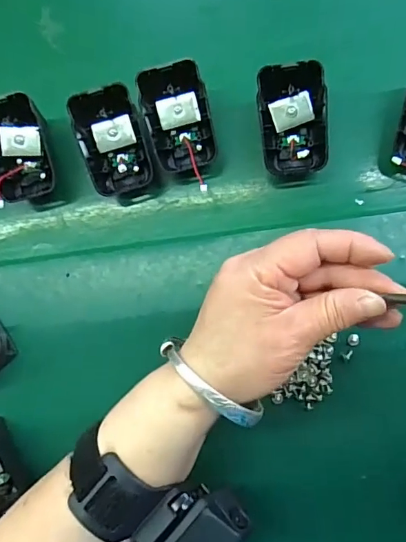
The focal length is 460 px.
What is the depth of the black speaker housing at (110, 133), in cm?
32.4
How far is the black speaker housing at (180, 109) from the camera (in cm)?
31.8
